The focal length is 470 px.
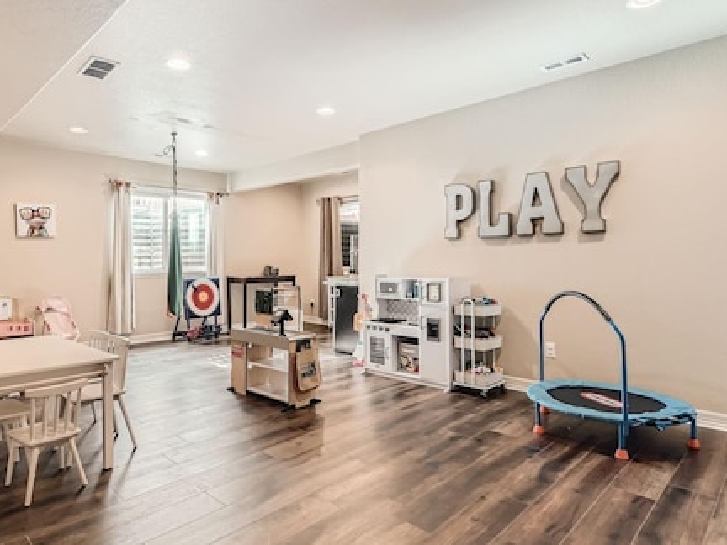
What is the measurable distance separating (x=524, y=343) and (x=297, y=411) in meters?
2.28

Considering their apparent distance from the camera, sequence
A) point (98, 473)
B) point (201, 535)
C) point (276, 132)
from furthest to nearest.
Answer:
point (276, 132), point (98, 473), point (201, 535)

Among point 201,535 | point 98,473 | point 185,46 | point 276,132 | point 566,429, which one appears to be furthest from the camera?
point 276,132

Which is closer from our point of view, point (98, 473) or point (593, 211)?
point (98, 473)

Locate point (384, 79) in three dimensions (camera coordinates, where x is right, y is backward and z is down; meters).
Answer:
(0.15, -3.99, -1.64)

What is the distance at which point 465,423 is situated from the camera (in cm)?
377

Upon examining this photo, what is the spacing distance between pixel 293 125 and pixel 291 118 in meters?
0.26

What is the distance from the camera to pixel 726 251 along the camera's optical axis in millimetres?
3722

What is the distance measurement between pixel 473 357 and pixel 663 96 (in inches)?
102

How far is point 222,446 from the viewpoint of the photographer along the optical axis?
122 inches

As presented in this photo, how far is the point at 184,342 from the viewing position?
6963 millimetres

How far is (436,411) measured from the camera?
4.04 meters

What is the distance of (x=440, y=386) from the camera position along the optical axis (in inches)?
186

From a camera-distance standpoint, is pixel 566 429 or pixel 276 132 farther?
pixel 276 132

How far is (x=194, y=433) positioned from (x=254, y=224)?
544cm

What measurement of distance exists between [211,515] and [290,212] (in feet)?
23.3

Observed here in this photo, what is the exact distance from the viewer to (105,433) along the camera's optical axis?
2.67 metres

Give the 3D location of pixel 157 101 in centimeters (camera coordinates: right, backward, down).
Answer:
(-197, -418, -163)

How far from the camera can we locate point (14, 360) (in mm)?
2530

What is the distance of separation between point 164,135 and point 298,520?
467cm

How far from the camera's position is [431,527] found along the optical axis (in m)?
2.28

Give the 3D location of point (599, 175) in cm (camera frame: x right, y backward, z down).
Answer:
(191, -414, -81)

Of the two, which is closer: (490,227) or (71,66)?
(71,66)
